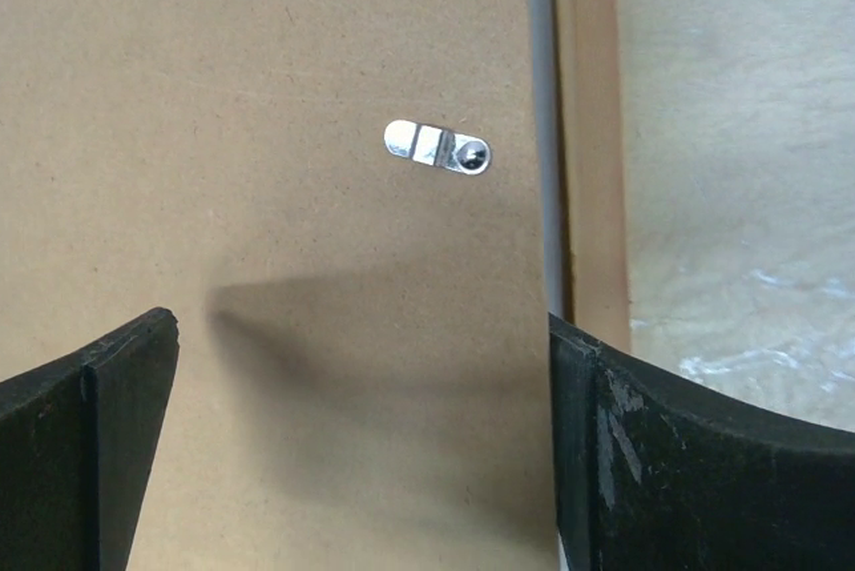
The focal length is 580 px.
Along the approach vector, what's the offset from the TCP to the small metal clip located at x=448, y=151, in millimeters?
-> 12 millimeters
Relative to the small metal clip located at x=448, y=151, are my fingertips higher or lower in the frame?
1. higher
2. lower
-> 2
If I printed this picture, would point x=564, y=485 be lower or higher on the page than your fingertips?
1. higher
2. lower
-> 2
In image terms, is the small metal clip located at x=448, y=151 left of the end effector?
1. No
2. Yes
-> 1
